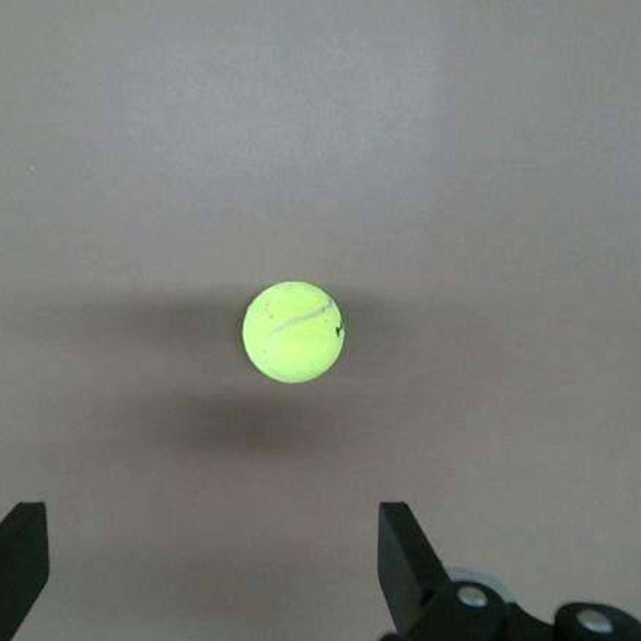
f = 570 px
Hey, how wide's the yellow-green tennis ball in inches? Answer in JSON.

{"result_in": 2.4}

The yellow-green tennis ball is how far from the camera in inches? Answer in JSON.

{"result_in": 13.2}

